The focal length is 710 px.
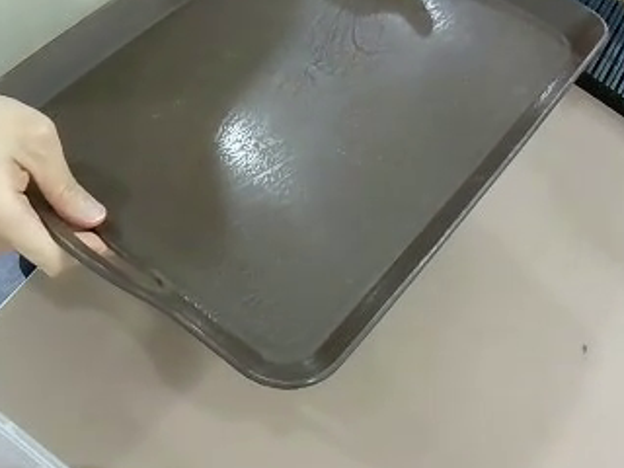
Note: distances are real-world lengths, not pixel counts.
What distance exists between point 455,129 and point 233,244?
173mm

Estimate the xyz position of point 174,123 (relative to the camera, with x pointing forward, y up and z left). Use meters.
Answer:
(0.463, 0.075, 0.091)

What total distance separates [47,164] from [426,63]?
276mm

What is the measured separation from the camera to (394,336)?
55.6 cm

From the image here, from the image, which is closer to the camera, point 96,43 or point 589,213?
point 96,43

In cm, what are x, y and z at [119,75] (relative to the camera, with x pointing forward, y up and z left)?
(49.0, 11.7, 13.7)

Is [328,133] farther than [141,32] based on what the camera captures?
No

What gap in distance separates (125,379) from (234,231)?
0.170 metres

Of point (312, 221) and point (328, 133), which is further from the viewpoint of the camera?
point (328, 133)

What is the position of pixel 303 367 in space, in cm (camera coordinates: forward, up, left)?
(36.1, -6.9, 0.4)

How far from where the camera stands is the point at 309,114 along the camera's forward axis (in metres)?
0.472

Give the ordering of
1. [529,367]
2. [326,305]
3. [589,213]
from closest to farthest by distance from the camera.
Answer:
1. [326,305]
2. [529,367]
3. [589,213]

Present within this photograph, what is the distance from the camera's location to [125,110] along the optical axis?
18.53 inches

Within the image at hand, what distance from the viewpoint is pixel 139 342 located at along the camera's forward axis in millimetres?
524

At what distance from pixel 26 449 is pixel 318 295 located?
0.197m

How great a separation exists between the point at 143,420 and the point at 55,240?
0.547 ft

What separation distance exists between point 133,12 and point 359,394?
13.27 inches

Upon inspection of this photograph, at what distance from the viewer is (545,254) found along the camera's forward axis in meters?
0.616

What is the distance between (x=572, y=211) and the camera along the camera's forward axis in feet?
2.116

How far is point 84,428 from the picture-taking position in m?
0.486

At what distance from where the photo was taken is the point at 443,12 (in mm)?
533

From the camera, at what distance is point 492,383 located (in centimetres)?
54.7

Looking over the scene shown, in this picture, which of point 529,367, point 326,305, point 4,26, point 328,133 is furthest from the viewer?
point 529,367
